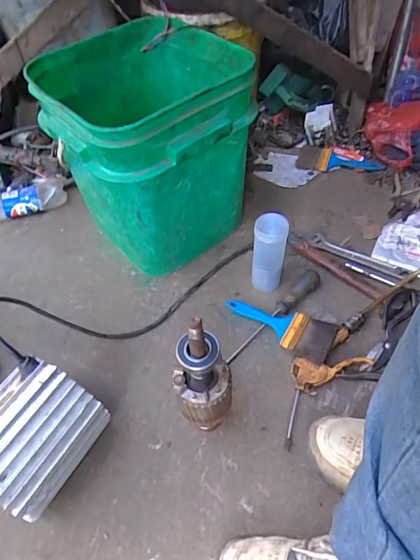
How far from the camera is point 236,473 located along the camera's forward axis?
1.908 ft

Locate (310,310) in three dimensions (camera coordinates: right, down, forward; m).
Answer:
(0.183, 0.056, 0.744)

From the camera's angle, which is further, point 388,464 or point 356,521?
point 356,521

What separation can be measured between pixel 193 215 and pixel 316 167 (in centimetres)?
41.1

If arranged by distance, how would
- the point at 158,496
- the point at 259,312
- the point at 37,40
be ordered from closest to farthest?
the point at 158,496 < the point at 259,312 < the point at 37,40

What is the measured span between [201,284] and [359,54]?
636 mm

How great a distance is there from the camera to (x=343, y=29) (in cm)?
88.1

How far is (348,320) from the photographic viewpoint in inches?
27.65

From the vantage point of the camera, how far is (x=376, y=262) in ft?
2.610

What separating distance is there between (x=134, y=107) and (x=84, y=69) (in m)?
0.139

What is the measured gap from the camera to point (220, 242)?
85.5 centimetres

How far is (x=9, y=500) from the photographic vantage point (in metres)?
0.473

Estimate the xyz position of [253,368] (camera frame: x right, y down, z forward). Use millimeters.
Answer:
(73, 147, 674)

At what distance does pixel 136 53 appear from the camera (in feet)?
2.626

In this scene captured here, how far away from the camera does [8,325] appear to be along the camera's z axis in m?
0.757

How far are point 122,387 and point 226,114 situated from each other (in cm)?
46.7

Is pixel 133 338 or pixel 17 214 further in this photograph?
pixel 17 214

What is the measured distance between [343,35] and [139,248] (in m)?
0.646

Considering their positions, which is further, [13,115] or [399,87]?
[13,115]

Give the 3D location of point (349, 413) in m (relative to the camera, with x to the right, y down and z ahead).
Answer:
(0.215, 0.205, 0.626)

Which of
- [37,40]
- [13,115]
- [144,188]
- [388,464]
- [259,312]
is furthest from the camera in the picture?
[13,115]

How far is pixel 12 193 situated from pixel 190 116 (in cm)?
57.1

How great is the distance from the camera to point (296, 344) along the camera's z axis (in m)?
0.668
